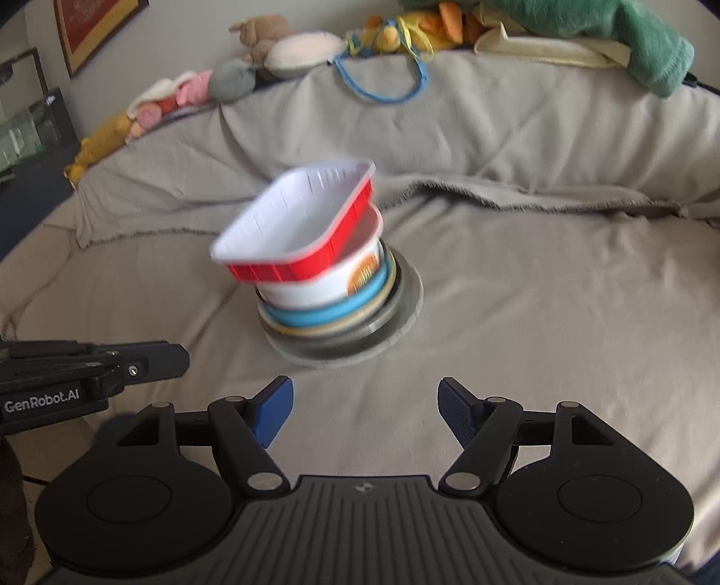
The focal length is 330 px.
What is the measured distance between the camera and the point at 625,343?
28.4 cm

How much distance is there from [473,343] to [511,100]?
44.4cm

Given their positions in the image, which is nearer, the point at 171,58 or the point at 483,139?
the point at 483,139

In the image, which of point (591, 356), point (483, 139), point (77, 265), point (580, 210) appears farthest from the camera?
point (77, 265)

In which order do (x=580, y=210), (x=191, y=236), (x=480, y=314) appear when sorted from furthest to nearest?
(x=191, y=236)
(x=580, y=210)
(x=480, y=314)

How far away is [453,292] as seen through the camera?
39.9cm

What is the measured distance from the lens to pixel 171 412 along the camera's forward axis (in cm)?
7.8

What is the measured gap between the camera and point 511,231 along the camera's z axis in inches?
18.35

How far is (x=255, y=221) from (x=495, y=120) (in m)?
0.459

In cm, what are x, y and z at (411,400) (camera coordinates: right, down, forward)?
(4.4, 9.2, 31.1)

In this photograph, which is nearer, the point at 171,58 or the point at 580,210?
the point at 580,210

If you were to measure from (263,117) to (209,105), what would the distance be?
8.34 inches

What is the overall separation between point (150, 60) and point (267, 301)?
1.188m

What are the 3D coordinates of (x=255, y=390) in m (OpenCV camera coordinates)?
(-0.126, 0.098, 0.363)

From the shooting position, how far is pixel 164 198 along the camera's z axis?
866mm

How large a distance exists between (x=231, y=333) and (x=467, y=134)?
520 mm

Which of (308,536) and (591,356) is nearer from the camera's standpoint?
(308,536)

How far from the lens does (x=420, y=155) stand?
23.31 inches

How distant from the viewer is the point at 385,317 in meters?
0.316

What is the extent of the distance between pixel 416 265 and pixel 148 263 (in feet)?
2.072

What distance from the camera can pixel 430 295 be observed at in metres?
0.402

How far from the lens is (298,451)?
0.298 m

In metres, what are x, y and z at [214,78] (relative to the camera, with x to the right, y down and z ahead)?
(-0.327, -0.490, 0.552)
